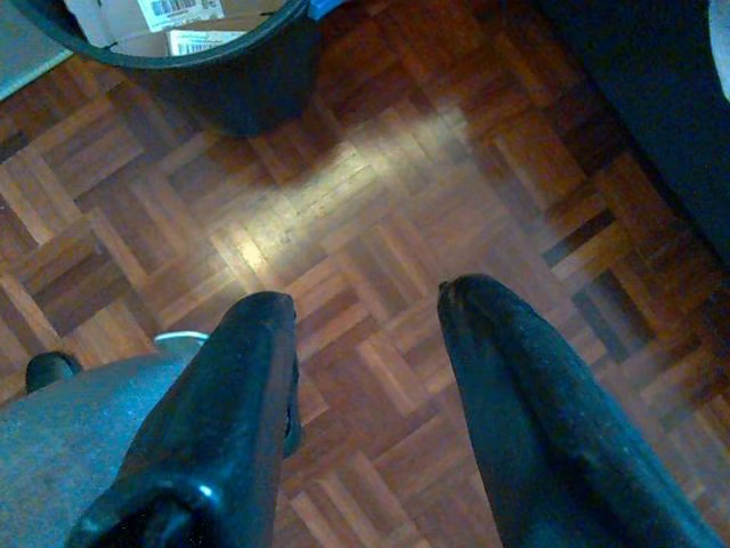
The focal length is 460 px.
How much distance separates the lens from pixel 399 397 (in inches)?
25.69

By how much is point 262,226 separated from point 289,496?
1.257 ft

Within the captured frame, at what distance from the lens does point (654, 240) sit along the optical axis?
671mm

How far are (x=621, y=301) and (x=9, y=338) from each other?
874 millimetres

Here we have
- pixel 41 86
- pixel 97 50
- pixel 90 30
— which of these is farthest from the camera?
pixel 41 86

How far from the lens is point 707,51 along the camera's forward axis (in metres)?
0.460

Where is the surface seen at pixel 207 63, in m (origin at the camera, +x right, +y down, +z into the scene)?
(-0.125, -0.163, 0.361)

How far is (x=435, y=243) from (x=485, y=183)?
0.114 m

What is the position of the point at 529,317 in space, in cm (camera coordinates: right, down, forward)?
(2.7, 0.8, 7.4)

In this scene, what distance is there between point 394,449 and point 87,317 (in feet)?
1.549

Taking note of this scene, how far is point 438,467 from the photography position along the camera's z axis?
654 millimetres

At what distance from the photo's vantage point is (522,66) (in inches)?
26.12

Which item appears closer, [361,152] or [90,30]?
[90,30]

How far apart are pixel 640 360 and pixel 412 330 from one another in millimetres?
340

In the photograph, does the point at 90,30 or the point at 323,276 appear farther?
the point at 323,276

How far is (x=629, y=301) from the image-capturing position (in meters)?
0.670

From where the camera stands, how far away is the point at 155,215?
650 mm

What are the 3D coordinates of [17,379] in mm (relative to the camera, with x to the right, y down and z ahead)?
(-489, 154, 643)

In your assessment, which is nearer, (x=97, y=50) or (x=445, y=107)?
(x=97, y=50)

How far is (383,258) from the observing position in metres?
0.655

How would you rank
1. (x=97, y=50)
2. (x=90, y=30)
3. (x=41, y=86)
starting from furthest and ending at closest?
1. (x=41, y=86)
2. (x=90, y=30)
3. (x=97, y=50)

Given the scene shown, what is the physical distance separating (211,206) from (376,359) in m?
0.319

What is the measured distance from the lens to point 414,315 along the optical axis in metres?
0.655
